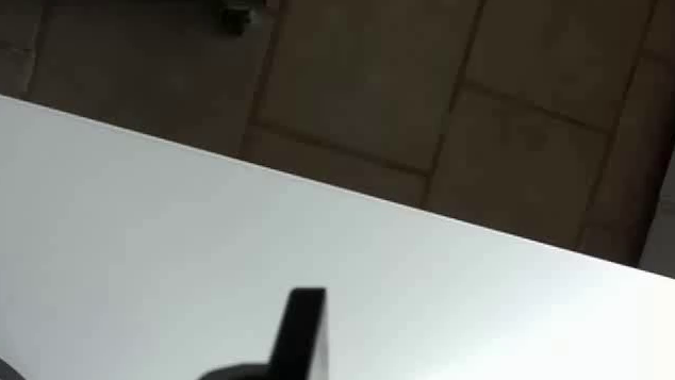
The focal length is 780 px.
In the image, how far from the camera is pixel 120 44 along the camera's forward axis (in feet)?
3.967

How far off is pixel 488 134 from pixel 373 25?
28.2cm

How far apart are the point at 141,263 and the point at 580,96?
1.121 meters

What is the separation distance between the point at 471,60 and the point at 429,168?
201 mm

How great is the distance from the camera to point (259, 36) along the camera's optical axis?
1.259 meters

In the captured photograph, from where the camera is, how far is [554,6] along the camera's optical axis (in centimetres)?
138.2

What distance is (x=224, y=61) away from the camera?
1.250m

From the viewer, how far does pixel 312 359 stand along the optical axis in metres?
0.129

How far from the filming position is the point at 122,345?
18.71 inches

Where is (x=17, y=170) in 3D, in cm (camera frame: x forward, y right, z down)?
(45.2, -17.8, -1.0)

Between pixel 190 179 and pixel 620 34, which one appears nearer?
pixel 190 179

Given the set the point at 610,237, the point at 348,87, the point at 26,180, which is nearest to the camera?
the point at 26,180

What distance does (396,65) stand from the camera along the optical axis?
1.322 m

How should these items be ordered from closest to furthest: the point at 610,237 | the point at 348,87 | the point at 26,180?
the point at 26,180
the point at 348,87
the point at 610,237

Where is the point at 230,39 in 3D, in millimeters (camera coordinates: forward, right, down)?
(1248, -165, -234)

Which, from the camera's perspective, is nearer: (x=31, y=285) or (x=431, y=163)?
(x=31, y=285)

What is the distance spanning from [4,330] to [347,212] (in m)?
0.212

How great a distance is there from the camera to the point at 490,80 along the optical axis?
1370mm

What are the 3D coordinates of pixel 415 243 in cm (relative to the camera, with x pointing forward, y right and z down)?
(51.3, 5.2, 3.5)

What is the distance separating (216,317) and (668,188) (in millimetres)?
1231

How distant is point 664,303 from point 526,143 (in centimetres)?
86.0

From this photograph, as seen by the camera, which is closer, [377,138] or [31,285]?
[31,285]

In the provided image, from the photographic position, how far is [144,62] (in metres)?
1.221
